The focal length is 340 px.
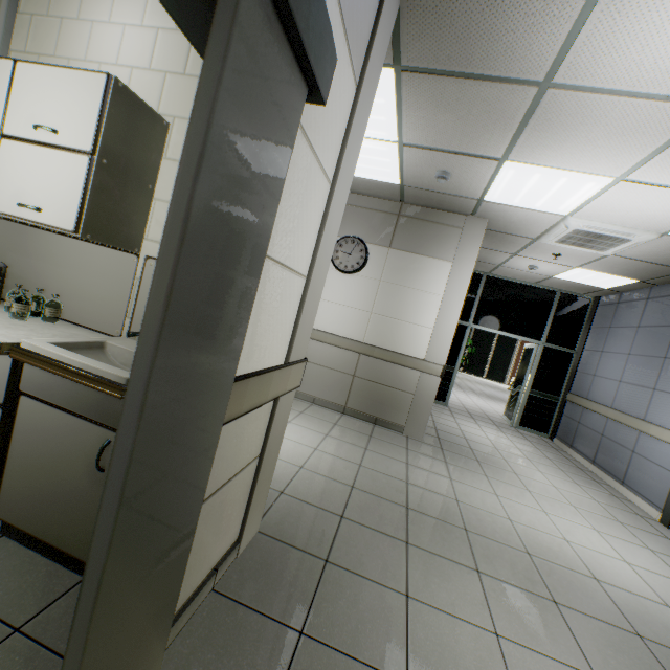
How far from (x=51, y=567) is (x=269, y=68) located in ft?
7.20

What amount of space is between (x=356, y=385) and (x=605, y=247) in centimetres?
384

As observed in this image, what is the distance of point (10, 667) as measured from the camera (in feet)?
3.80

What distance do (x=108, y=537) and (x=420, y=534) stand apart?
2417 millimetres

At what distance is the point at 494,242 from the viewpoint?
557 centimetres

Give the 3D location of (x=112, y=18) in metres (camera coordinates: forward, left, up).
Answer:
(2.10, 1.39, 1.98)

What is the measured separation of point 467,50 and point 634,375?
577 cm

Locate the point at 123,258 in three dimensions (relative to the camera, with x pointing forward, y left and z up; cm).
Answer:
(210, 133, 48)

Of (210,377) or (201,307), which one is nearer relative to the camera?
(201,307)

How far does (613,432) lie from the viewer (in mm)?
5539

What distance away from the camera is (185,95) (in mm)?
1996

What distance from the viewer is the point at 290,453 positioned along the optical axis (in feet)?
11.0

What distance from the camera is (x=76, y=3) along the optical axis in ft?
7.07

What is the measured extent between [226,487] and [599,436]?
268 inches

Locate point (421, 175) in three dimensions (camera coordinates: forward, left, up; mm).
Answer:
(3939, -1016, 1877)

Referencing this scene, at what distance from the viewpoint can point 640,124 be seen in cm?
233

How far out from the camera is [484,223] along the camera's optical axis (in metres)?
4.70

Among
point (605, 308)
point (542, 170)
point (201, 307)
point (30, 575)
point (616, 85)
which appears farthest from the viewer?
point (605, 308)

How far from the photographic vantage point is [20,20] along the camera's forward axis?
2252mm

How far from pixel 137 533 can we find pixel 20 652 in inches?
38.1

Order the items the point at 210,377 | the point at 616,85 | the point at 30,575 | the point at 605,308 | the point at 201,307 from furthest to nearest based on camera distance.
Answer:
the point at 605,308 > the point at 616,85 > the point at 30,575 > the point at 210,377 > the point at 201,307

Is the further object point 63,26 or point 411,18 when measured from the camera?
point 63,26

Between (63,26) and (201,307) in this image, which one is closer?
(201,307)
